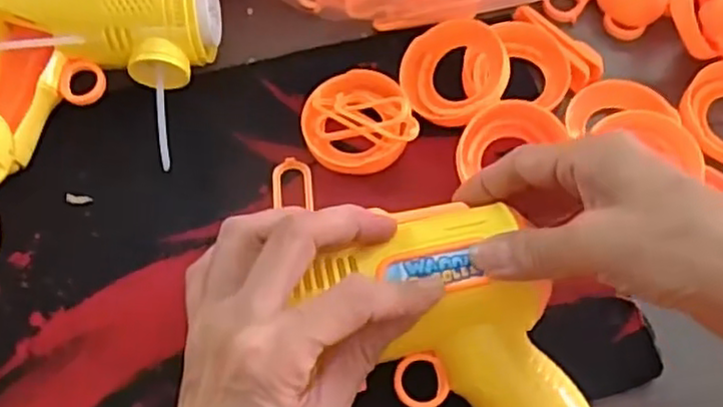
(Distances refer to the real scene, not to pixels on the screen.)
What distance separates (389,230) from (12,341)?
19.3 centimetres

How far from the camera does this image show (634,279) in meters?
0.236

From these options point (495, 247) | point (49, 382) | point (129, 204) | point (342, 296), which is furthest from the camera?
point (129, 204)

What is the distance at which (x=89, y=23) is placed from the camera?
0.370 metres

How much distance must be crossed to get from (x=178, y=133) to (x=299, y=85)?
0.073 meters

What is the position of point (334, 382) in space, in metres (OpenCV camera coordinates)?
(-0.010, 0.067, 0.263)

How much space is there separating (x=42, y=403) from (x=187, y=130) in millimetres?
153

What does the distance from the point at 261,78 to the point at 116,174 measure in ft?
0.317

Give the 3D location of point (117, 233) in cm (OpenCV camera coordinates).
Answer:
(-12.7, 1.5, 36.6)

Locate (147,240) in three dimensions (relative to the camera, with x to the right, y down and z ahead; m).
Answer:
(-0.110, 0.019, 0.364)

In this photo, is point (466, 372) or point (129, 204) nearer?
point (466, 372)

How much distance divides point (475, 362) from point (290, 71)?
20.1 centimetres

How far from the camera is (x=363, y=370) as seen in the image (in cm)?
27.0

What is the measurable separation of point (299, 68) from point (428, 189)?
11.1 cm

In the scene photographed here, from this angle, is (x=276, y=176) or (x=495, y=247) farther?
(x=276, y=176)

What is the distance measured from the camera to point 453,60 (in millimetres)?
392

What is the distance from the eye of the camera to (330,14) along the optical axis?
1.384 feet

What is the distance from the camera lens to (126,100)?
38.4 cm

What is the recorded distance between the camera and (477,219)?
0.304 m

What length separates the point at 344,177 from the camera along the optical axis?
36.8 cm

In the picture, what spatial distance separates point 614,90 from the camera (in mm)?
385

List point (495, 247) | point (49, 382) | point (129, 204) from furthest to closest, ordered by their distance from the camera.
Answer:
point (129, 204), point (49, 382), point (495, 247)

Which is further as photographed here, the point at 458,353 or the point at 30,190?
the point at 30,190
